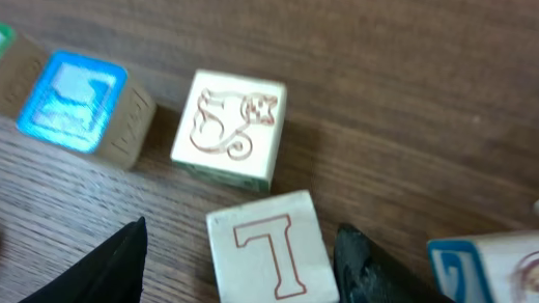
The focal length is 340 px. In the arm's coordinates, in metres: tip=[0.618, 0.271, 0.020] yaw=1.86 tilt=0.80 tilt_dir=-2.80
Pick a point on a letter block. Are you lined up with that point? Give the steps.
Letter block: pixel (272, 266)
Where the gripper would land if lowered straight down: (239, 238)
Offset right in the picture ≈ 0.009 m
Offset up in the picture ≈ -0.007 m
Picture right, in the arm's axes = (cos(yaw), sin(yaw)) = (cos(1.86), sin(1.86)) = (-0.285, 0.958)
Picture up, in the arm's axes = (-sin(yaw), cos(yaw)) = (-0.958, -0.285)
Move = offset right * picture right + offset up * picture up = 0.009 * (-0.285, 0.958) + (-0.007) * (-0.958, -0.285) = (0.004, 0.011) m
Target = tip + move = (0.618, 0.271) + (0.004, 0.011) = (0.622, 0.282) m
Length of the move = sqrt(0.004^2 + 0.011^2) = 0.012 m
Lined up (within 0.02 m)? 0.012 < 0.02, so yes
